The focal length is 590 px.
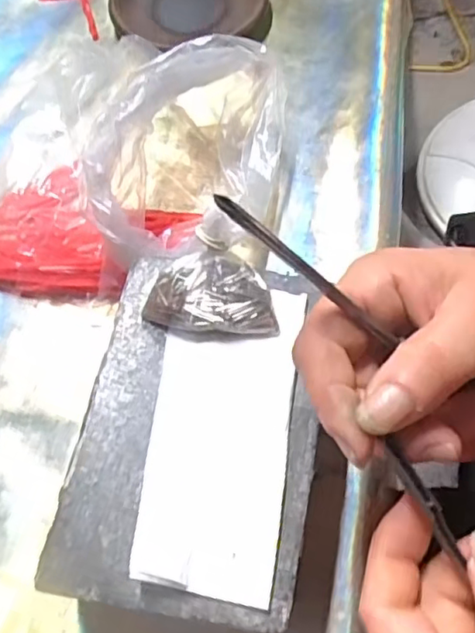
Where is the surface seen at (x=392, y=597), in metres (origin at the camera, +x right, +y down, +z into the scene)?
(0.051, 0.092, 0.196)

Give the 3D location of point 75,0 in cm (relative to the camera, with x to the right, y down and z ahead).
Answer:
(-12.7, -24.7, 45.4)

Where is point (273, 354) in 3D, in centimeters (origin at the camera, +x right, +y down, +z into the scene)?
(1.5, 1.7, 25.8)

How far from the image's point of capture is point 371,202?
0.366 metres

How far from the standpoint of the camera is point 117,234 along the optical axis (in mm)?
295

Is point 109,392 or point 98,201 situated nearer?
point 109,392

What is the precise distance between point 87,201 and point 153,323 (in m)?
0.082

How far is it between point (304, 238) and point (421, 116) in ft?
2.817

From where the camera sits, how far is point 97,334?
1.083 ft

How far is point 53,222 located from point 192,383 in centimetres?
14.2

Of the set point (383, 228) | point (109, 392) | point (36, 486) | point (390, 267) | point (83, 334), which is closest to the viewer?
point (390, 267)

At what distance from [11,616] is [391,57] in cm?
40.9

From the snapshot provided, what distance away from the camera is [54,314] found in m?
0.335

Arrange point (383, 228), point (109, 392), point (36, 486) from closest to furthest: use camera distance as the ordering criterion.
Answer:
point (109, 392), point (36, 486), point (383, 228)

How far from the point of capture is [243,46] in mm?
348

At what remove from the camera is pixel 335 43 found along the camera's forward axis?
0.417 metres

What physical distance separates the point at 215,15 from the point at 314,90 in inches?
4.11

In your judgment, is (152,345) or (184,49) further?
(184,49)

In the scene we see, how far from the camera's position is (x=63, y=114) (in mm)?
346

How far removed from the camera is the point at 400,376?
0.621 ft

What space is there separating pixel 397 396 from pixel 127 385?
119 millimetres

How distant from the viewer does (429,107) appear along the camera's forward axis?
1.108 meters

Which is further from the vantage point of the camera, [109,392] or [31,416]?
[31,416]
